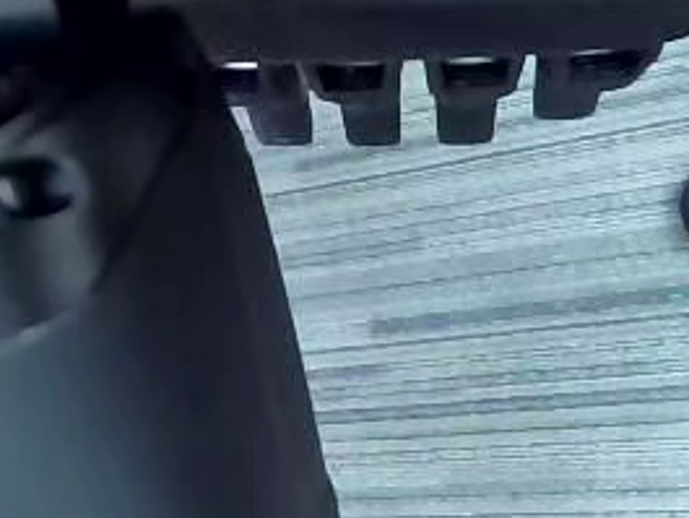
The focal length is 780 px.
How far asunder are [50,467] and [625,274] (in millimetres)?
543

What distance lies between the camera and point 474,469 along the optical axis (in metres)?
0.589

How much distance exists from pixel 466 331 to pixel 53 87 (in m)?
0.559

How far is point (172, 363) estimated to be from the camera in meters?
0.060

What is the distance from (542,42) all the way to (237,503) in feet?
0.169

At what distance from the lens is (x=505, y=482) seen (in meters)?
0.580

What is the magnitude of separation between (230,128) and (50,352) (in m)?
0.028

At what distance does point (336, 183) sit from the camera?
0.644 metres

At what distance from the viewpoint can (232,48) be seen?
0.075 metres

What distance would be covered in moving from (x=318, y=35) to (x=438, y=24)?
0.036 feet

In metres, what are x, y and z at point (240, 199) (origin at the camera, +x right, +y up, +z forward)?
(-0.010, 0.006, 0.073)

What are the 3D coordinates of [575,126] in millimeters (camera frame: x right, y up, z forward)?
(170, 98, 569)

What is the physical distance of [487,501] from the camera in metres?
0.585

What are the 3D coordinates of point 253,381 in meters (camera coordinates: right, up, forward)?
(-0.008, -0.011, 0.070)

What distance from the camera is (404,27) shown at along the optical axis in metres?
0.072

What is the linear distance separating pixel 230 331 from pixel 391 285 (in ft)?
1.827

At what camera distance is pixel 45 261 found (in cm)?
5.1

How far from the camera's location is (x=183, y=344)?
0.201ft
